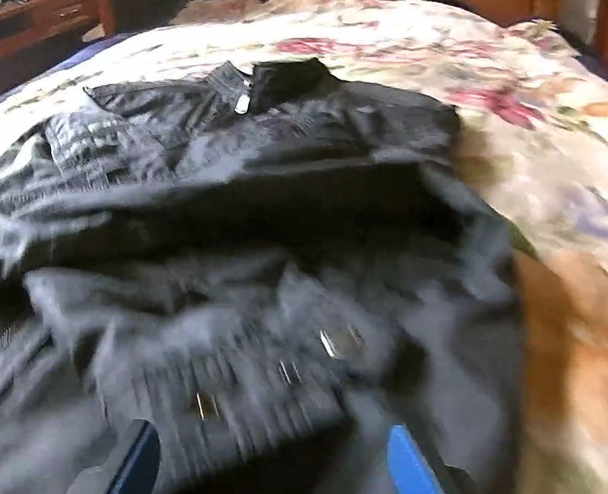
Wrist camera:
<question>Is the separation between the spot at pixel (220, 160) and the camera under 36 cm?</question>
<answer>Yes</answer>
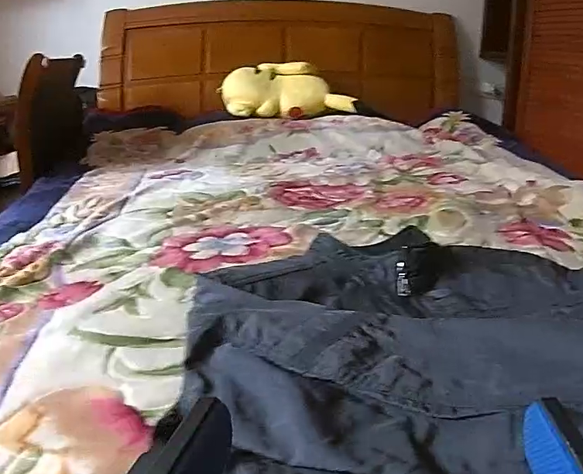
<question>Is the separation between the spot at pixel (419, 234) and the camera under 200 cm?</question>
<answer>Yes</answer>
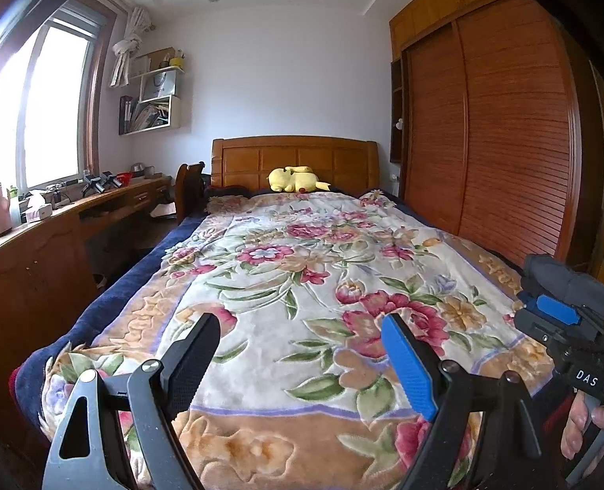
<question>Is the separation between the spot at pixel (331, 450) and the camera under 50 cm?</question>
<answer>Yes</answer>
